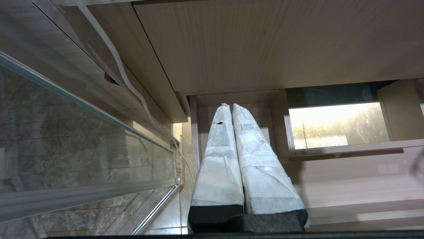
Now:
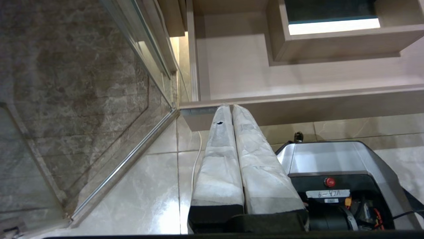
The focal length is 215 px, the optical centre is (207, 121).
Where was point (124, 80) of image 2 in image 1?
[128, 150]
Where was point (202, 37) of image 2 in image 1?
[208, 129]
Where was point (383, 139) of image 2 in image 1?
hidden
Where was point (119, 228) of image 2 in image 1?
out of view
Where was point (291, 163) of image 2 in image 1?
out of view
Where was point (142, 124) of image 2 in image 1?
[146, 199]
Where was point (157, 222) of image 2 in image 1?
out of view
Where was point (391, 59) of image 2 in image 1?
[396, 153]
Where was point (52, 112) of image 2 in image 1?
[56, 185]
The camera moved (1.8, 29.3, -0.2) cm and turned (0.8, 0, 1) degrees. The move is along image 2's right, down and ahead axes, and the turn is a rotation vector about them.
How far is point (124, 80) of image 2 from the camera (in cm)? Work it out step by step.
Same point in image 1: (128, 150)
Lens distortion: small
Corrected for the turn = (128, 150) rotated by (-0.8, 0, -1) degrees = (128, 154)
Parallax in y = 154 − 80 = 74 px
Pixels from centre = 154 − 121 = 33 px
Depth = (focal length × move down − pixels from centre × move ahead) / parallax = (215 × 29.3 − 33 × (-0.2)) / 74 = (6299.5 − (-6.6)) / 74 = 6306.1 / 74 = 85.2 cm
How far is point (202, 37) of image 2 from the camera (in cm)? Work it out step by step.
Same point in image 1: (208, 129)
Lens distortion: small
Corrected for the turn = (208, 129) rotated by (-0.8, 0, -1) degrees = (208, 132)
Parallax in y = 132 − 37 = 95 px
Pixels from centre = 132 − 121 = 11 px
Depth = (focal length × move down − pixels from centre × move ahead) / parallax = (215 × 29.3 − 11 × (-0.2)) / 95 = (6299.5 − (-2.2)) / 95 = 6301.7 / 95 = 66.3 cm
